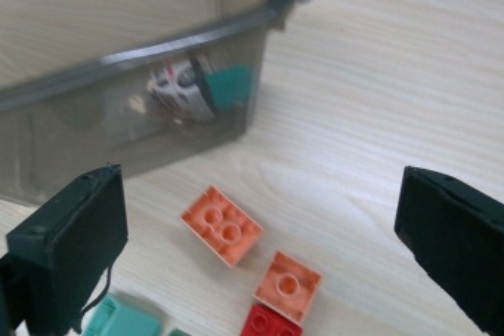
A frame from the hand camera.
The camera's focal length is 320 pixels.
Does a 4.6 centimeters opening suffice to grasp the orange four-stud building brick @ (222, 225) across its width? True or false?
true
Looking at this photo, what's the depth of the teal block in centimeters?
approximately 19 centimeters
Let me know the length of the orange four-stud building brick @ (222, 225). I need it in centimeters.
approximately 5 centimeters
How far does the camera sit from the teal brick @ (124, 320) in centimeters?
approximately 18 centimeters
